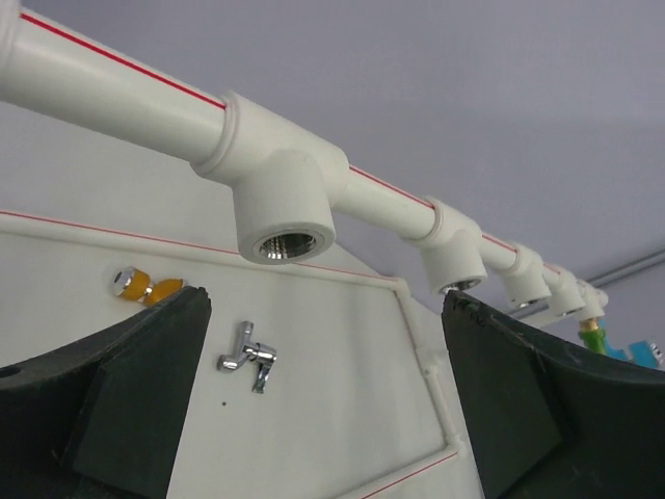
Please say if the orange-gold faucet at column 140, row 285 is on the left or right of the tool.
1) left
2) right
1

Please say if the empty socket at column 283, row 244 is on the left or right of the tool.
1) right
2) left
2

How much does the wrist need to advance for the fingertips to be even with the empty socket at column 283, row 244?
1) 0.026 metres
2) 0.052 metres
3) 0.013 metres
1

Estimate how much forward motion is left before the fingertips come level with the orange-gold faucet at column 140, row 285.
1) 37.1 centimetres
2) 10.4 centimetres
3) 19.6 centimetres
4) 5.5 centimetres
3

